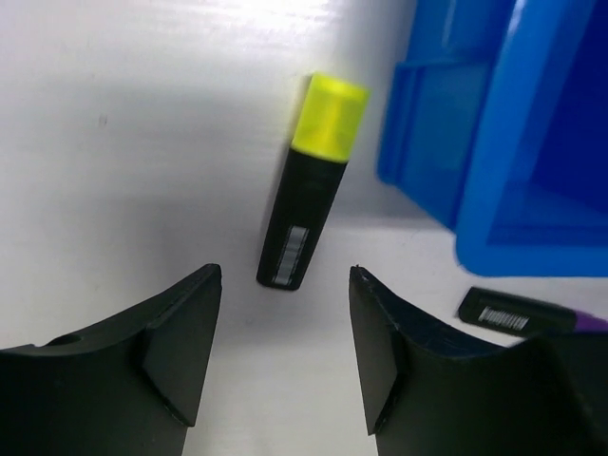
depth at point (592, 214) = 15.1 centimeters
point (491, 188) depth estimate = 10.3 centimeters
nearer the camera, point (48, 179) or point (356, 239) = Point (48, 179)
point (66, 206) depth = 16.9 centimeters
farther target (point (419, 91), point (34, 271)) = Point (34, 271)
